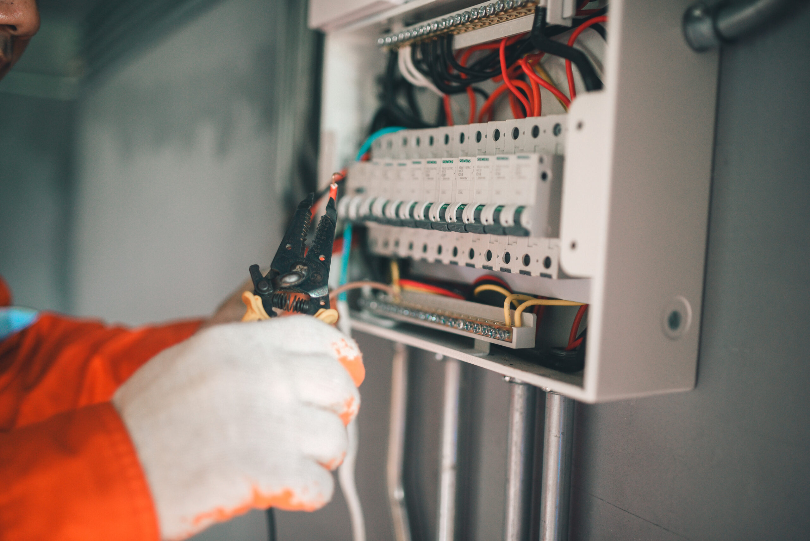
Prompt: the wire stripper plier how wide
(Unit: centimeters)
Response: 4 centimetres

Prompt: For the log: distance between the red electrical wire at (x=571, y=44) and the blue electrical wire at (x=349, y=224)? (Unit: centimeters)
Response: 19 centimetres

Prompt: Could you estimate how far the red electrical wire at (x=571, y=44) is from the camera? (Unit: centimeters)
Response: 35 centimetres

